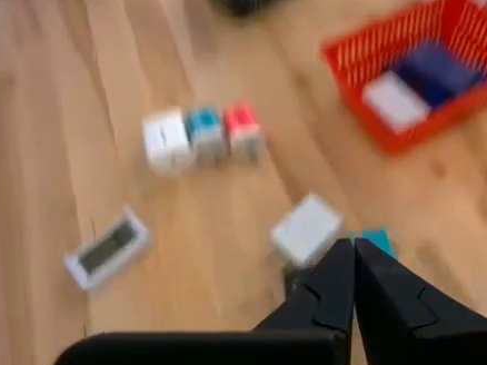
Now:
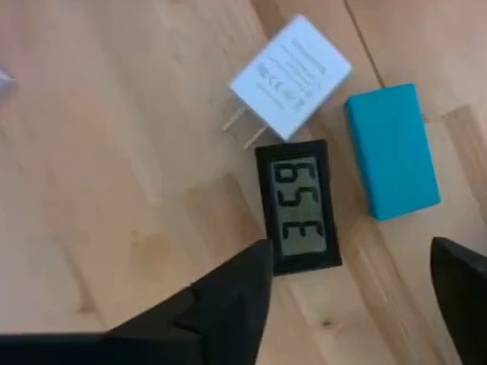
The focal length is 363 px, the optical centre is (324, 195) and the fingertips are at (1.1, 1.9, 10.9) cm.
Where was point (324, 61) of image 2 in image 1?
[322, 219]
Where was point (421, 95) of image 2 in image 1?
[393, 233]
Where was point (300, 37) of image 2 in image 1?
[309, 208]
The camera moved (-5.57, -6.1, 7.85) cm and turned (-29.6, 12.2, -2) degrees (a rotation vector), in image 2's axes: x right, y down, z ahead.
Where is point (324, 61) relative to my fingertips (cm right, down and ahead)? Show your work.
Match in image 1: (322, 219)
Lens distortion: small
Corrected for the turn = (322, 219) rotated by (29.6, -12.2, 2) degrees = (240, 15)
Parallax in x = 240 − 324 = -84 px
Pixels from centre = 240 − 324 = -84 px
Depth = (focal length × move right − pixels from centre × move ahead) / parallax = (363 × (-5.57) − (-84) × 7.85) / (-84) = (-2021.91 − (-659.4)) / (-84) = -1362.51 / (-84) = 16.2 cm
Right of the camera = (x − centre x) × depth / focal length = (324 − 324) × 16.2 / 363 = 0.0 cm
Down from the camera = (y − centre y) × depth / focal length = (61 − 195) × 16.2 / 363 = -6.0 cm
From the fingertips = (right, down, depth) − fingertips = (0.0, -6.0, 16.2) − (1.1, 1.9, 10.9) = (-1.1, -7.9, 5.3) cm
If I closed now, would that point be between the fingertips? no
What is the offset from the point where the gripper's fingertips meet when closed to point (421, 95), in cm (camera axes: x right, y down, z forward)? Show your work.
Match in image 1: (393, 233)
Lens distortion: small
Corrected for the turn = (393, 233) rotated by (29.6, -12.2, 2) degrees = (318, 38)
Parallax in x = 318 − 421 = -103 px
Pixels from centre = 318 − 324 = -6 px
Depth = (focal length × move right − pixels from centre × move ahead) / parallax = (363 × (-5.57) − (-6) × 7.85) / (-103) = (-2021.91 − (-47.1)) / (-103) = -1974.81 / (-103) = 19.2 cm
Right of the camera = (x − centre x) × depth / focal length = (421 − 324) × 19.2 / 363 = 5.1 cm
Down from the camera = (y − centre y) × depth / focal length = (95 − 195) × 19.2 / 363 = -5.3 cm
From the fingertips = (right, down, depth) − fingertips = (5.1, -5.3, 19.2) − (1.1, 1.9, 10.9) = (4.0, -7.2, 8.3) cm
If I closed now, would that point be between the fingertips? no
